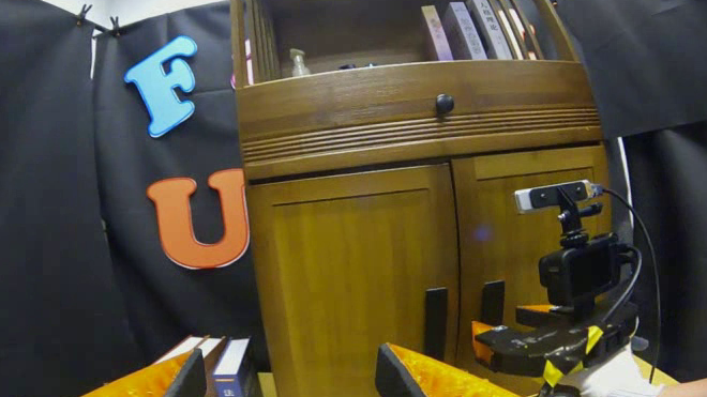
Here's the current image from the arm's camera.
Operator: Between the small bottle located at (297, 64) and the wooden shoe cabinet located at (412, 123), what's closest to the camera?
Robot: Pretty sure it's the wooden shoe cabinet.
Operator: Between the point at (143, 96) and the point at (373, 340), what's closest to the camera?
Robot: Pretty sure it's the point at (373, 340).
Operator: Between the point at (111, 159) and the point at (565, 147), what's closest to the camera?
Robot: Pretty sure it's the point at (565, 147).
